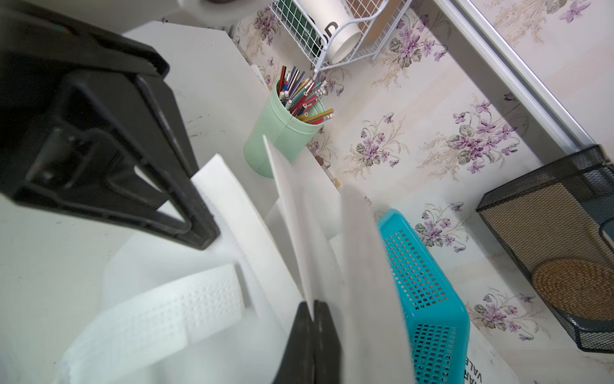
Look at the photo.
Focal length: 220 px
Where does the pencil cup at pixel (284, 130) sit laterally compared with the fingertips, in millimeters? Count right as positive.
-44
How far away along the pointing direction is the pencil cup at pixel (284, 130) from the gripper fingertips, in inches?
11.9
